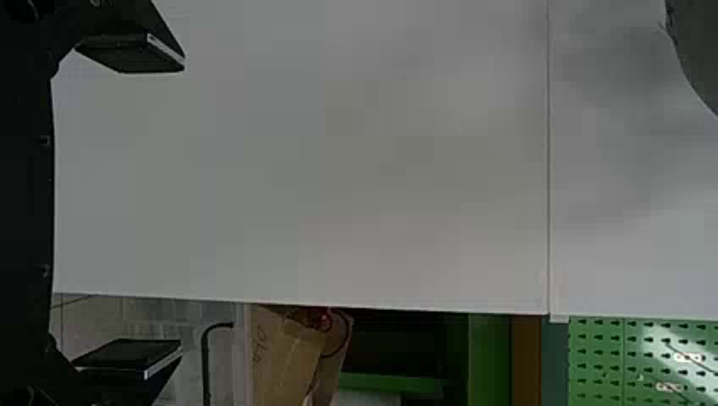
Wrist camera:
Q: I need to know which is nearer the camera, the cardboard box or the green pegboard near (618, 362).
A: the cardboard box
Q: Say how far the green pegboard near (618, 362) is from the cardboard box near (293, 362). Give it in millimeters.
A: around 1082 mm
